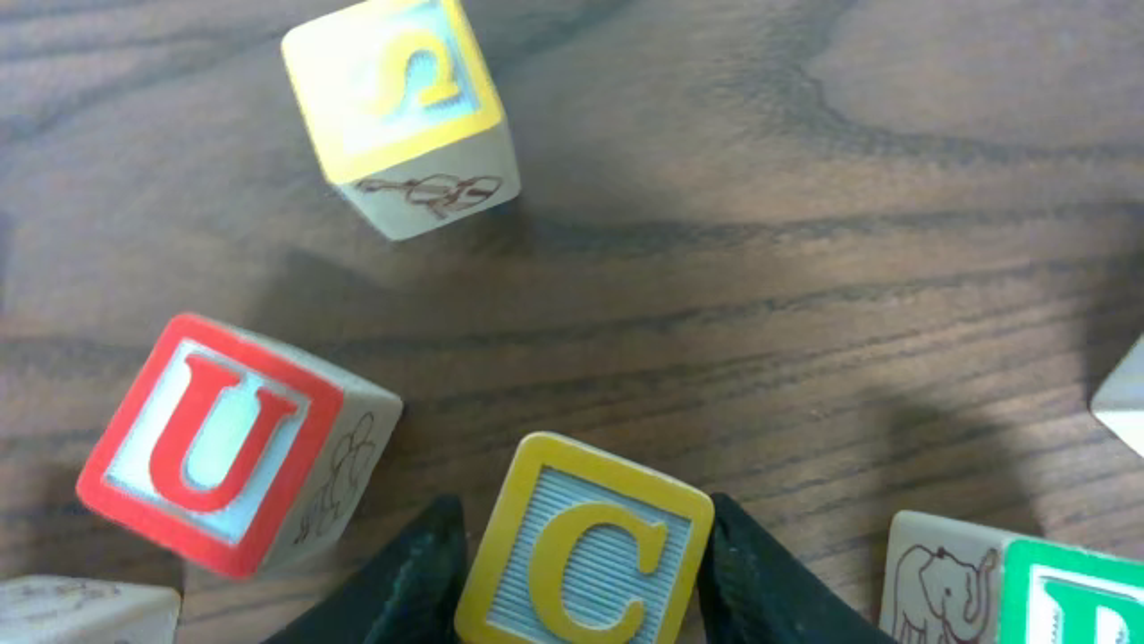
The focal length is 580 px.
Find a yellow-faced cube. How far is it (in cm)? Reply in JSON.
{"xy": [395, 92], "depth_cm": 9.4}
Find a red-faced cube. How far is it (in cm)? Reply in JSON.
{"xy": [236, 455], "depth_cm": 8.3}
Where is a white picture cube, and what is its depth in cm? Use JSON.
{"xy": [58, 609], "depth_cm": 9.3}
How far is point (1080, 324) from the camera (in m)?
0.117
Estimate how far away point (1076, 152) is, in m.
0.125
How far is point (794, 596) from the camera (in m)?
0.065
